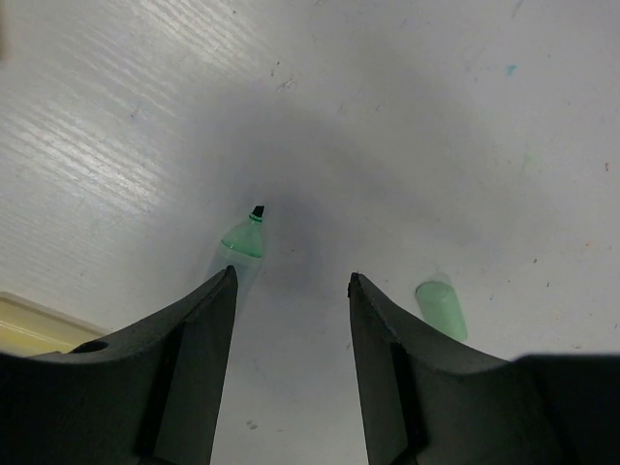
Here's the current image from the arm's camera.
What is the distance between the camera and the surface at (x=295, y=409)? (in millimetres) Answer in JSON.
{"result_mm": 256}

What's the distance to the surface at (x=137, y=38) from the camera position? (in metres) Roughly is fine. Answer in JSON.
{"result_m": 0.16}

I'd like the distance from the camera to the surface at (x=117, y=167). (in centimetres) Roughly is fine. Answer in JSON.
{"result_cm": 18}

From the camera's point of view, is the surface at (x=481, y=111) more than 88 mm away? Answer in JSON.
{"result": true}

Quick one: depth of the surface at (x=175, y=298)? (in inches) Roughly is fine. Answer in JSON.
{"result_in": 8}

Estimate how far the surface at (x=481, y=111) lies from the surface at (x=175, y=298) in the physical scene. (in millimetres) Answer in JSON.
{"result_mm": 201}

